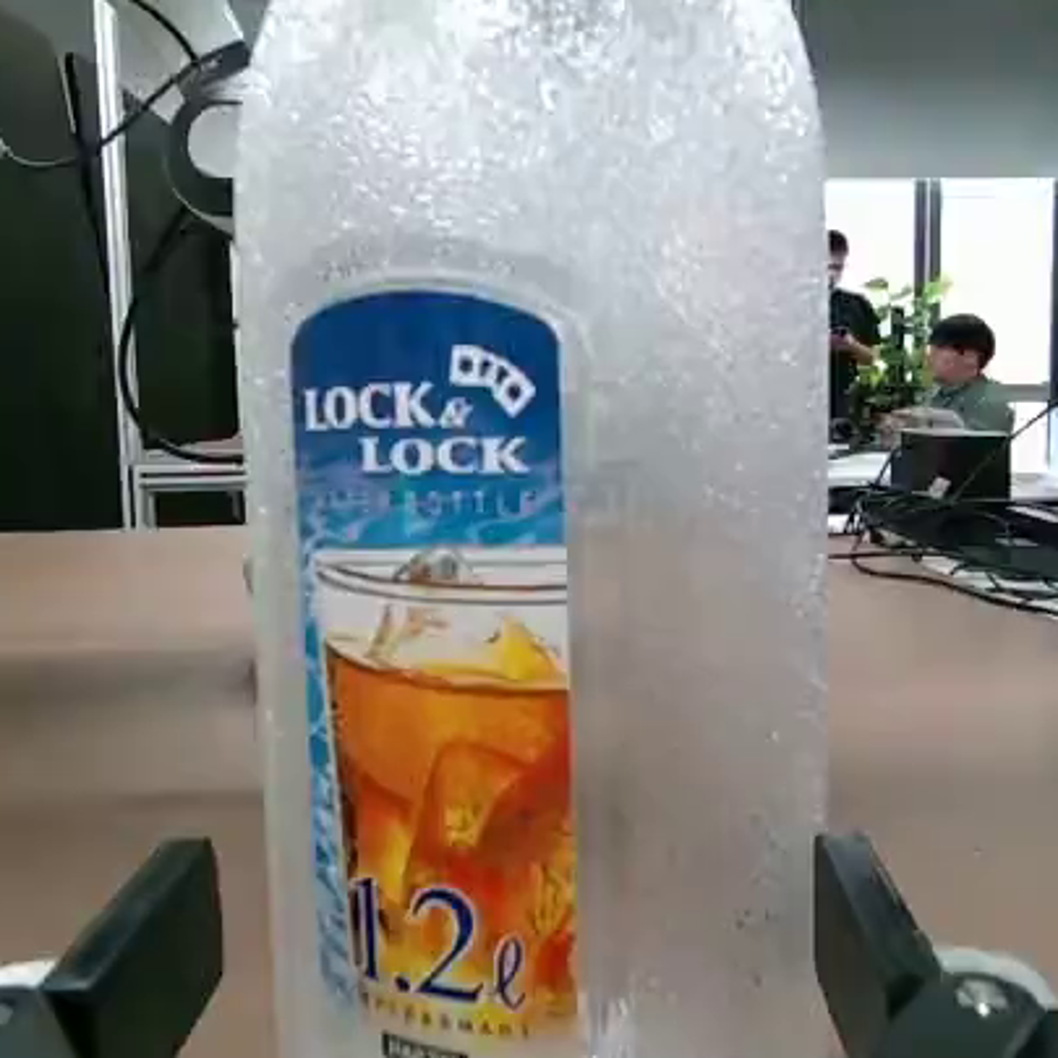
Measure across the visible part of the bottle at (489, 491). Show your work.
Physical span ≈ 8.1 cm
Edge pixels: (248, 493), (823, 489)
Apparent span = √((823 − 248)² + (493 − 489)²) = 575 px
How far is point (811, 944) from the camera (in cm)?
15.0
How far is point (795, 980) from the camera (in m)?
0.147
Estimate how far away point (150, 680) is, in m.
0.603
